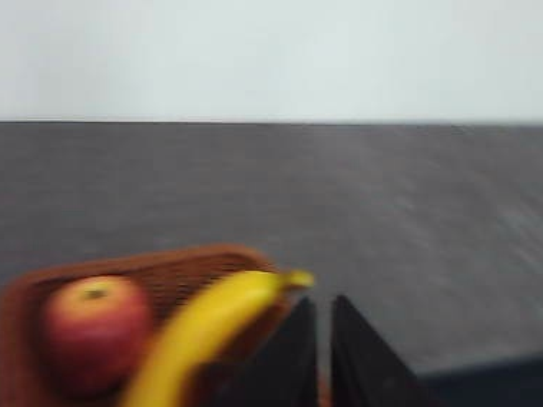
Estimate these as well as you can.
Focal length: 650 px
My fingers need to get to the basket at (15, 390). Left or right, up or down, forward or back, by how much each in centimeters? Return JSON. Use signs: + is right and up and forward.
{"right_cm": -18.8, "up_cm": -19.8, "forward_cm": 21.7}
